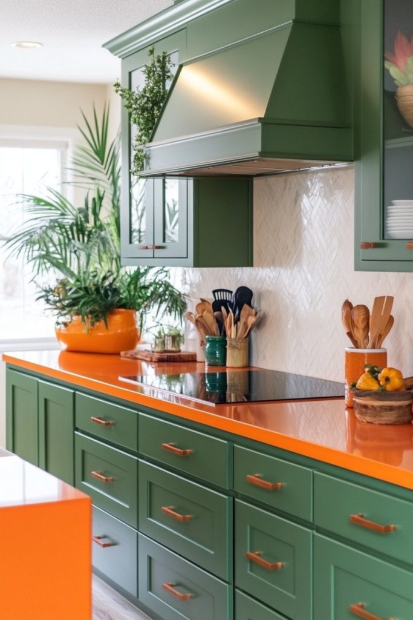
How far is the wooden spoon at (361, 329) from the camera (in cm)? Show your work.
Edges: (360, 304), (360, 348)
Actual span across the view ≈ 14.2 cm
Apparent span = 348 - 304 = 44 px
Focal length ≈ 910 px
Distance = focal length · actual span / apparent span = 910 · 14.2 / 44 = 293.7 cm
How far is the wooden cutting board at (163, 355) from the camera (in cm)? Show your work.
Edges: (120, 355), (196, 358)
Actual span across the view ≈ 35.2 cm
Apparent span = √((196 - 120)² + (358 - 355)²) = 76 px
Distance = focal length · actual span / apparent span = 910 · 35.2 / 76 = 421.5 cm
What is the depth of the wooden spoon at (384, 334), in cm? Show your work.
Edges: (393, 316), (375, 348)
Actual span across the view ≈ 11.7 cm
Apparent span = √((393 - 375)² + (348 - 316)²) = 37 px
Distance = focal length · actual span / apparent span = 910 · 11.7 / 37 = 287.8 cm
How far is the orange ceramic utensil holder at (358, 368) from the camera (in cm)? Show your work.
Edges: (350, 347), (350, 407)
Actual span across the view ≈ 19.0 cm
Apparent span = 407 - 347 = 60 px
Distance = focal length · actual span / apparent span = 910 · 19.0 / 60 = 288.2 cm
